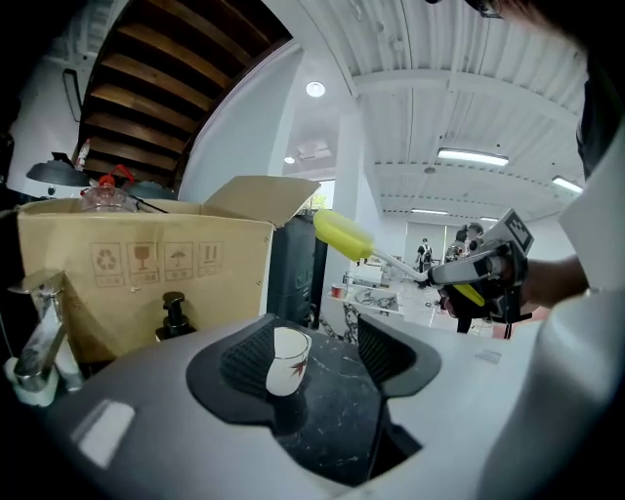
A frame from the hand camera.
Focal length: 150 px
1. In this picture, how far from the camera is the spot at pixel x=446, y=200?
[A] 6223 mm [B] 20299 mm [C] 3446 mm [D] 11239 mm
C
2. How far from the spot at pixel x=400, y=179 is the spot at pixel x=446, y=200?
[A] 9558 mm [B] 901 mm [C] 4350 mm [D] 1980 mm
D
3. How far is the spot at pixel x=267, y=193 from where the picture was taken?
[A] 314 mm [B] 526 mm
B
